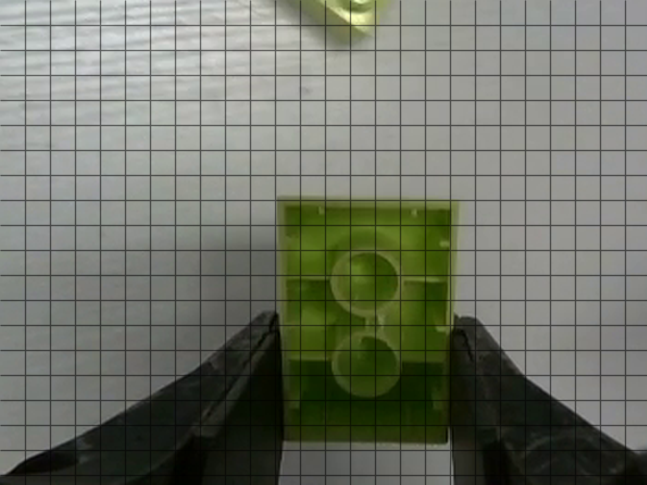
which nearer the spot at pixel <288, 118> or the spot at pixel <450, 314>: spot at pixel <450, 314>
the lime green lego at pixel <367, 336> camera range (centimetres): 13
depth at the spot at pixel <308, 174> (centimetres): 20
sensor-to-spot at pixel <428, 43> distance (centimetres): 20
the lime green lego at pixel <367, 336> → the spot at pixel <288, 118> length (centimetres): 9
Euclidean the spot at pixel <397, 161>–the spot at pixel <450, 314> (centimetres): 8
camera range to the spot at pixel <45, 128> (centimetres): 19
